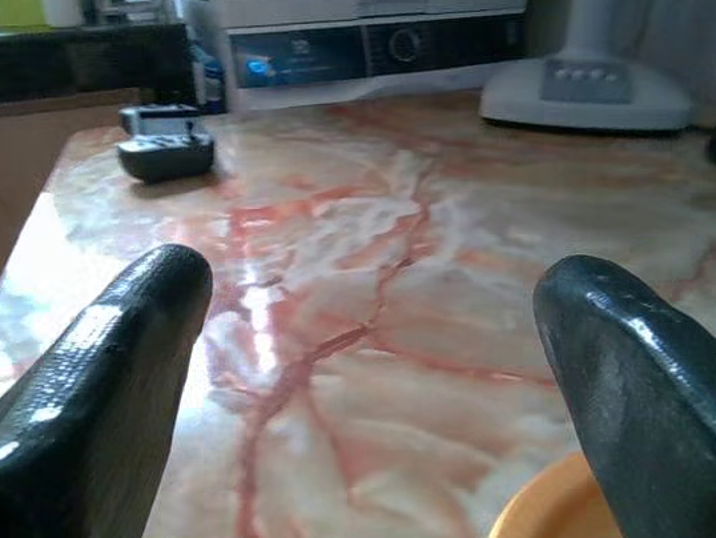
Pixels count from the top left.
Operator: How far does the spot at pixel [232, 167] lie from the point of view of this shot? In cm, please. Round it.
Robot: 55cm
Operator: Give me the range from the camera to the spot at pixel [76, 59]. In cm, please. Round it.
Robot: 83cm
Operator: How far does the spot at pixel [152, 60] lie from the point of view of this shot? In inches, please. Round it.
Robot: 34in
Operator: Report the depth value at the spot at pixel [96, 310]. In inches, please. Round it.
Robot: 3in
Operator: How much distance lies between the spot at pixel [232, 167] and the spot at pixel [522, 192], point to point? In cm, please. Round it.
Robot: 29cm
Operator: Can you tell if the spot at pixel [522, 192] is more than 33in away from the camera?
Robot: Nope
